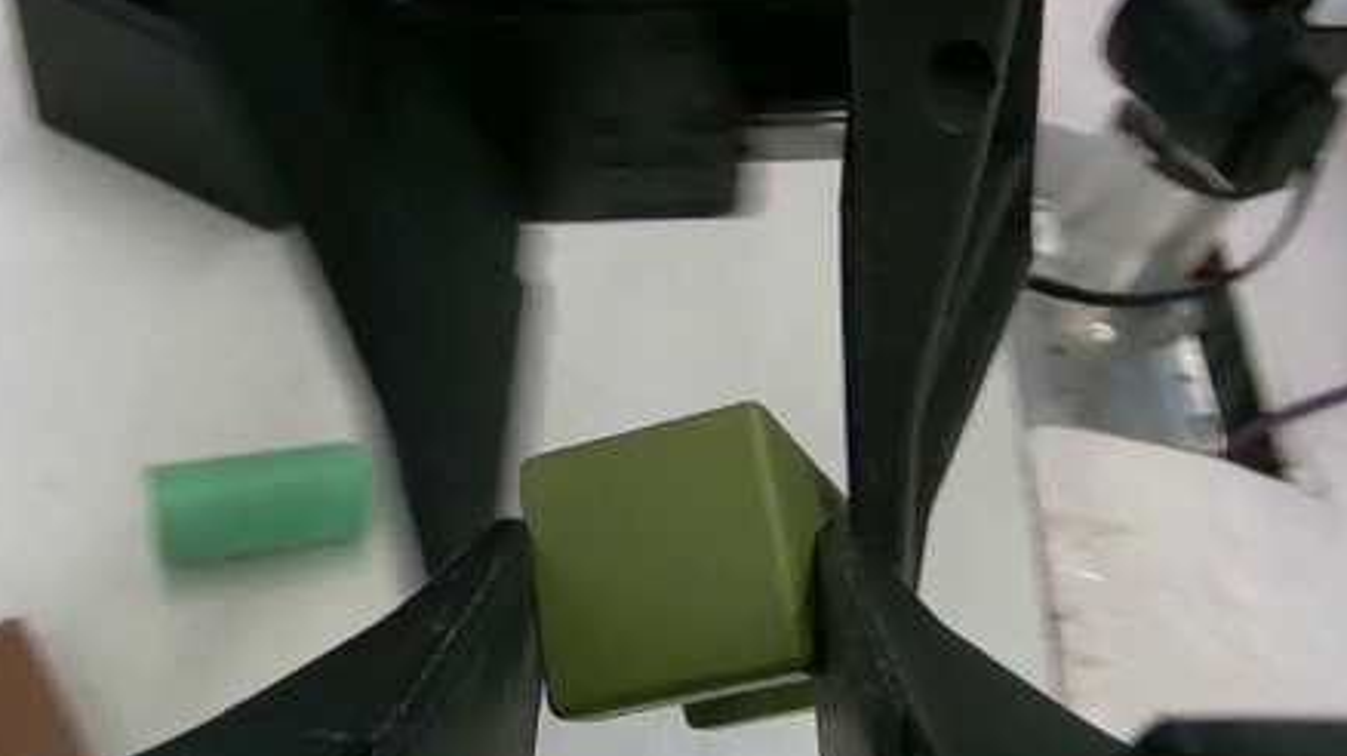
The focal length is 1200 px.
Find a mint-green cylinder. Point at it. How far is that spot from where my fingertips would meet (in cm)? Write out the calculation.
Where the fingertips would meet: at (669, 616), depth ≈ 14.8 cm
Mint-green cylinder: at (281, 499), depth ≈ 35.1 cm
Ahead = object depth − fingertip depth = 35.1 − 14.8 = 20.3 cm
Right of the fingertips ≈ -12.5 cm
Down from the fingertips ≈ -0.1 cm
Total distance = √(ahead² + right² + down²) = √(20.3² + (-12.5)² + (-0.1)²) = 23.8 cm
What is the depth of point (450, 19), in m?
0.154
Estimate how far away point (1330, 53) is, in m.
0.426
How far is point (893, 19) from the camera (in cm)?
12.8
